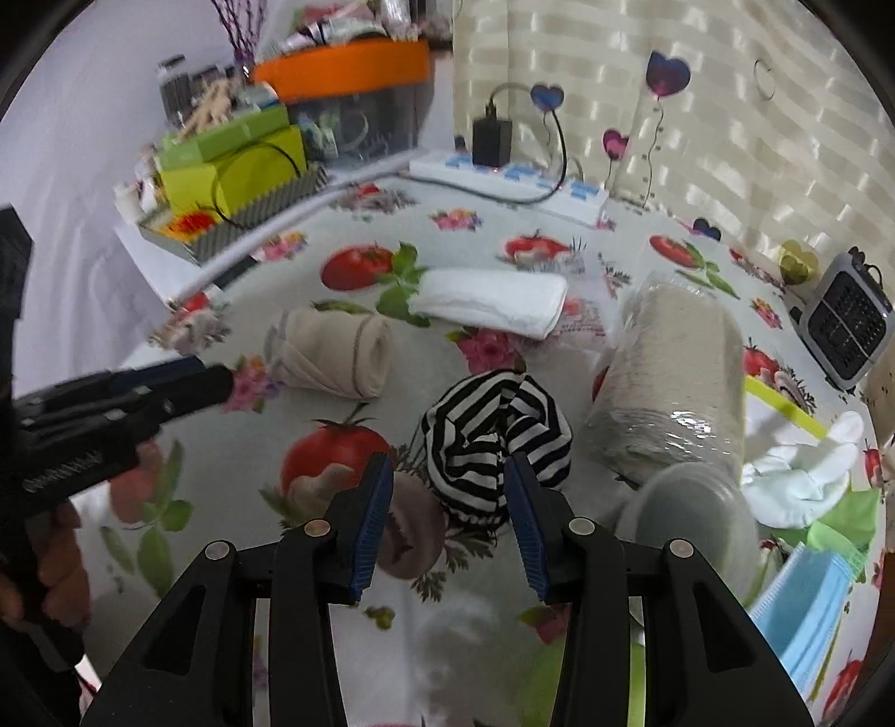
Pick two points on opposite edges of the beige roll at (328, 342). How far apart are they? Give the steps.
Real span ≈ 4.4 cm
Opposite edges: (325, 390), (331, 310)
Span in pixels = √((331 - 325)² + (390 - 310)²) = 80 px
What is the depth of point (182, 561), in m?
0.133
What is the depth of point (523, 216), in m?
0.345
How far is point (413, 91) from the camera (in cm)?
44.2
